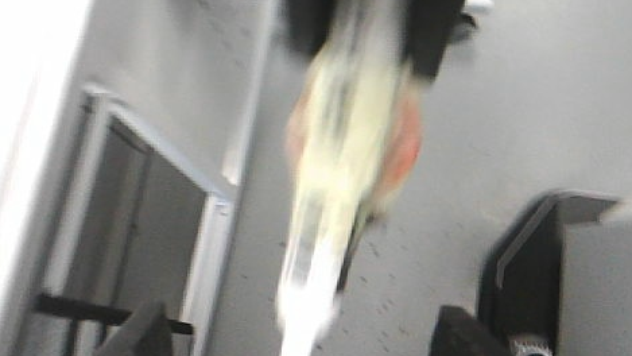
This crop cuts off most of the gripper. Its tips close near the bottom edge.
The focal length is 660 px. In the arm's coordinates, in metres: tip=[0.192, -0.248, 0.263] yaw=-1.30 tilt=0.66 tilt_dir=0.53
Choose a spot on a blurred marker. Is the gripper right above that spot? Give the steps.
Blurred marker: pixel (334, 175)
Spot straight below the gripper: (318, 352)
Error right in the image ≈ 0.006 m
Error up in the image ≈ 0.032 m
Image right, in the arm's axes = (cos(yaw), sin(yaw)) = (cos(-1.30), sin(-1.30)) = (0.267, -0.964)
Image up, in the arm's axes = (-sin(yaw), cos(yaw)) = (0.964, 0.267)
Move = error right × image right + error up × image up = 0.006 × (0.267, -0.964) + 0.032 × (0.964, 0.267) = (0.032, 0.003) m
New position = tip + move = (0.192, -0.248) + (0.032, 0.003) = (0.224, -0.245) m
Distance to move = √(0.032² + 0.003²) = 0.032 m
Lined up (within 0.02 m)? 0.032 ≥ 0.02, so no
